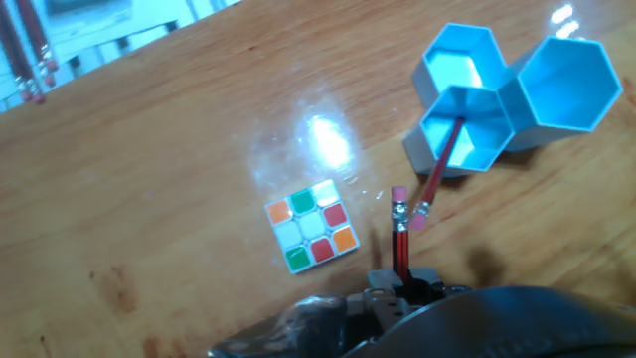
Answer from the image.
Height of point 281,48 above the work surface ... 0 mm
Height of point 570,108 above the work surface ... 60 mm
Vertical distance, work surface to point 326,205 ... 55 mm
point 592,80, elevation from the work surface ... 94 mm
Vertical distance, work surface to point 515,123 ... 86 mm
